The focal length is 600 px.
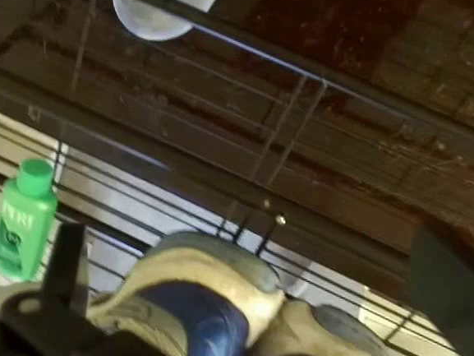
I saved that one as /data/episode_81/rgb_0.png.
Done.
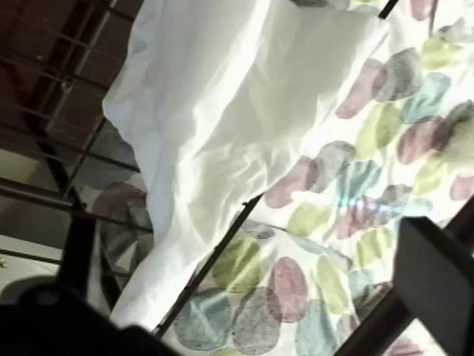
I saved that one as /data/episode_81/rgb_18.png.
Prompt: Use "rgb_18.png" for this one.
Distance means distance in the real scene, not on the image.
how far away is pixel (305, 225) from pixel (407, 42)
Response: 47.5 cm

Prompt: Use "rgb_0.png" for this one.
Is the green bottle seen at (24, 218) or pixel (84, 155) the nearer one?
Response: The green bottle seen at (24, 218)

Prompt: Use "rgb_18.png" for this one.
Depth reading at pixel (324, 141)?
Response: 140.6 cm

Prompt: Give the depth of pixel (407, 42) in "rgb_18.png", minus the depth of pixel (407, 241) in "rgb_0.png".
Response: 59.3 cm

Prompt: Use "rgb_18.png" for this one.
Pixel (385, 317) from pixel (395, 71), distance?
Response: 120.0 cm

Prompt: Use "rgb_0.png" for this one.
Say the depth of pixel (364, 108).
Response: 67.2 cm

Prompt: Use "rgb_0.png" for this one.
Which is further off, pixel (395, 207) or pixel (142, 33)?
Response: Pixel (395, 207)

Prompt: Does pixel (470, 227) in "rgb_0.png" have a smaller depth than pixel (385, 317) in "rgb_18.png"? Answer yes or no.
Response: No

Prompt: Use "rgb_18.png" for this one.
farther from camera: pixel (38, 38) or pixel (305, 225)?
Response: Pixel (305, 225)

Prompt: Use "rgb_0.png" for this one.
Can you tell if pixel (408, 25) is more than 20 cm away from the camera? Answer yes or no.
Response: Yes

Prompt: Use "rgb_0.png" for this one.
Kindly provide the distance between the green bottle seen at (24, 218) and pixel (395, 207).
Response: 48.2 cm

